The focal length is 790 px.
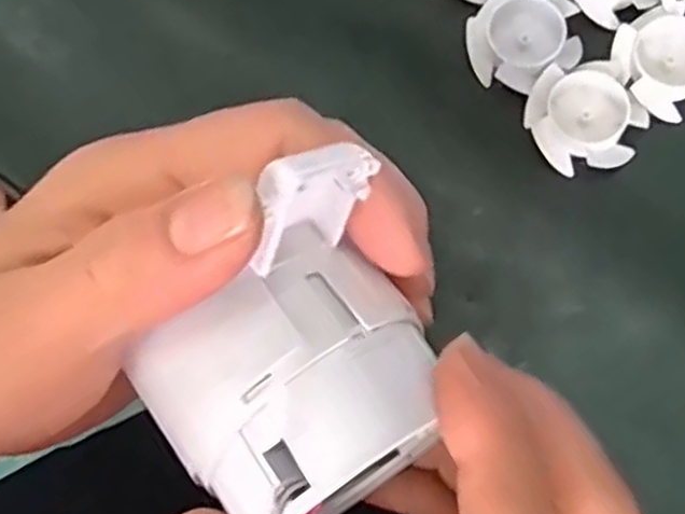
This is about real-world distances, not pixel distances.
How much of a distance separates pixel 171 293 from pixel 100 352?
0.02 m

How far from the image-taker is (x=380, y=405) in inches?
6.33

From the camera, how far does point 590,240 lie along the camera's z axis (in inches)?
10.40

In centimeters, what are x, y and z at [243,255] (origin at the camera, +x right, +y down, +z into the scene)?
(-1.7, 0.0, 14.2)

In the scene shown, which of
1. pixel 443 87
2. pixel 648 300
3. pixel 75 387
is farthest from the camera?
pixel 443 87

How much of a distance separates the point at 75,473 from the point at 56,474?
0.01 meters

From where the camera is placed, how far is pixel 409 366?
166 mm

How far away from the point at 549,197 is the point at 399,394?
13.3 cm

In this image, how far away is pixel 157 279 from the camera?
0.466 feet

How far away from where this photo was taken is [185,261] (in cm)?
14.0

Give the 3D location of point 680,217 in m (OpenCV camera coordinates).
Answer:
(0.118, -0.014, 0.263)

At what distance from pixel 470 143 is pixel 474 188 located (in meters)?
0.02

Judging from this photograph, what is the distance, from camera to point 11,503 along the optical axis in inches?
18.84

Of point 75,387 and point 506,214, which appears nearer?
point 75,387

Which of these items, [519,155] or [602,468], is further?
[519,155]

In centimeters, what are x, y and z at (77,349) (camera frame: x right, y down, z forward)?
(-4.7, 1.6, 15.0)

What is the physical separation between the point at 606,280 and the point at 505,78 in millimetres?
80

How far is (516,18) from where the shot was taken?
0.28 m

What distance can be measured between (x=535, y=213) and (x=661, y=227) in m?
0.04

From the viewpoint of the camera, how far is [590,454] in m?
0.17

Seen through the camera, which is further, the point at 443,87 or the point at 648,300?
the point at 443,87

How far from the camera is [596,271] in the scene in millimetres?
261

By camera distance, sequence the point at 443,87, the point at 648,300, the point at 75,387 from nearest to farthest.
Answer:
the point at 75,387 < the point at 648,300 < the point at 443,87
